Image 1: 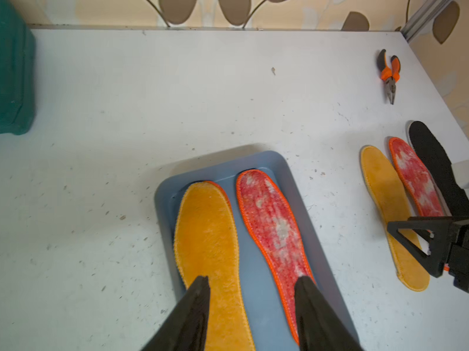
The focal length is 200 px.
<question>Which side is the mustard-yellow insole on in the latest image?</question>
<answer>right</answer>
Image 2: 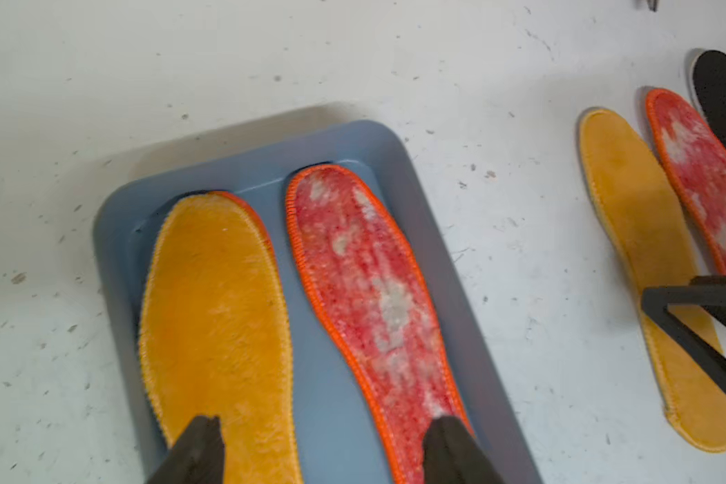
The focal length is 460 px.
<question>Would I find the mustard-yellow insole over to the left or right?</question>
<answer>right</answer>
